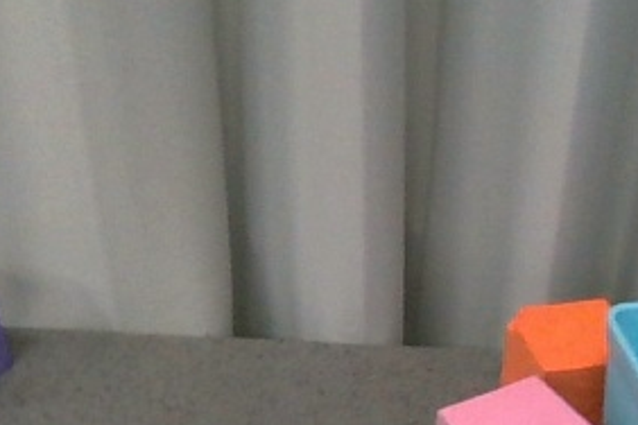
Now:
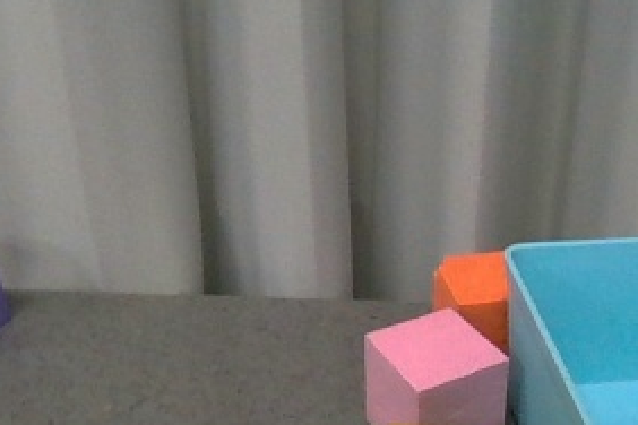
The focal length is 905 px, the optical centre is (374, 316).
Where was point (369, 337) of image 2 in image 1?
[443, 414]
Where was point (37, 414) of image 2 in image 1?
out of view
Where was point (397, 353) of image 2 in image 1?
out of view
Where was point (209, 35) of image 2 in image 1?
[247, 40]
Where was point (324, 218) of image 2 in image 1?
[376, 253]
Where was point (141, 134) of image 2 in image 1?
[166, 156]
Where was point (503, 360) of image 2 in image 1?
out of view
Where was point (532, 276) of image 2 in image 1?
out of view
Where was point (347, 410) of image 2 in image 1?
out of view
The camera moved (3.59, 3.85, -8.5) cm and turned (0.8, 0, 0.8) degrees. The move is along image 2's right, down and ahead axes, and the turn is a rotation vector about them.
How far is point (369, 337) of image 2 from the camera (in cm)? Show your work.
Same point in image 1: (443, 414)
Lens distortion: small
Without the rotation = (443, 414) rotated by (-0.8, 0, -0.8) degrees = (445, 426)
Disparity in y = 426 − 337 = 89 px
Pixels from centre = 426 − 316 = 110 px
Depth = (focal length × move down − pixels from centre × move ahead) / disparity = (905 × 3.85 − 110 × (-8.5)) / 89 = (3484.25 − (-935)) / 89 = 4419.25 / 89 = 49.7 cm
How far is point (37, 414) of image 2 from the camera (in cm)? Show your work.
Same point in image 1: out of view, so can't triangulate
Estimated depth ≈ 54.6 cm
